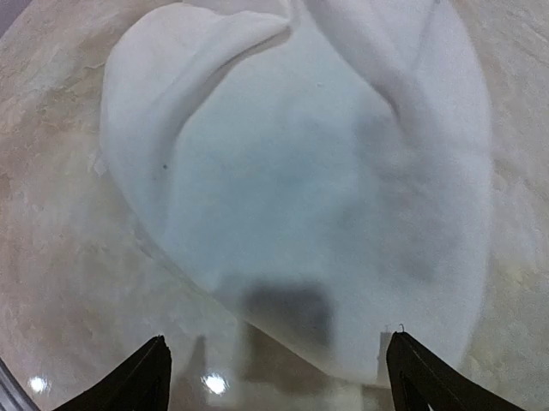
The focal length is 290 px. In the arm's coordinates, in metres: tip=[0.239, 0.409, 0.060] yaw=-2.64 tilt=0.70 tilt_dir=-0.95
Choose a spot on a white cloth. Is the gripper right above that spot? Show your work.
White cloth: at (296, 145)
Where the gripper would land: (287, 336)
Gap right in the image ≈ 0.008 m
Gap up in the image ≈ 0.094 m
Image right, in the arm's axes = (cos(yaw), sin(yaw)) = (cos(-2.64), sin(-2.64)) = (-0.877, -0.481)
Image up, in the arm's axes = (-sin(yaw), cos(yaw)) = (0.481, -0.877)
Move = gap right · image right + gap up · image up = 0.008 · (-0.877, -0.481) + 0.094 · (0.481, -0.877) = (0.038, -0.086) m
New position = tip + move = (0.239, 0.409) + (0.038, -0.086) = (0.277, 0.323) m
Length of the move = √(0.038² + (-0.086)²) = 0.094 m
Lined up (within 0.02 m)? 0.094 ≥ 0.02, so no
